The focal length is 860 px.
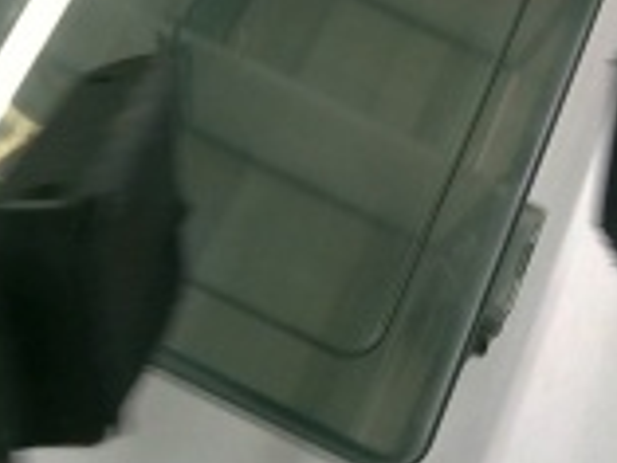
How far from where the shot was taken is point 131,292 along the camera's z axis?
3.37 inches

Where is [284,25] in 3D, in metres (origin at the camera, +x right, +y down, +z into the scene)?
(-0.005, -0.048, 0.194)

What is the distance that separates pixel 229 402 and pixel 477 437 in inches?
2.52

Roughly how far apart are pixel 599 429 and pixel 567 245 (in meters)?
0.039

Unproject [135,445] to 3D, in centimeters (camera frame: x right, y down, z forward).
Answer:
(-3.3, 4.1, 16.9)

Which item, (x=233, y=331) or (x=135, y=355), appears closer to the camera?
(x=135, y=355)

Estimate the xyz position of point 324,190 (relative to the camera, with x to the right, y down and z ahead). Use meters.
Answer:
(0.004, -0.009, 0.183)

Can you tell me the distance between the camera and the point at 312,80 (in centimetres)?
19.2

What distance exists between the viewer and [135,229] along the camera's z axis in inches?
3.37

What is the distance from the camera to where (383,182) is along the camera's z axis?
18.6cm

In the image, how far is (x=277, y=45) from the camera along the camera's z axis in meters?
0.193

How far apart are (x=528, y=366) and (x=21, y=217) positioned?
0.131 metres

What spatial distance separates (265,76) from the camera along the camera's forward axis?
14.9cm

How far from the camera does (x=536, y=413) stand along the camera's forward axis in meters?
0.178

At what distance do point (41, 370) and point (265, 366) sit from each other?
9.5cm

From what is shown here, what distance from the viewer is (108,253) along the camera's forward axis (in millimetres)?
78

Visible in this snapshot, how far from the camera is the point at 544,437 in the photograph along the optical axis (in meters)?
0.177

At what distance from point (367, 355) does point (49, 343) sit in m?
0.104

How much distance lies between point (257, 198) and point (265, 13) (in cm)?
4.5
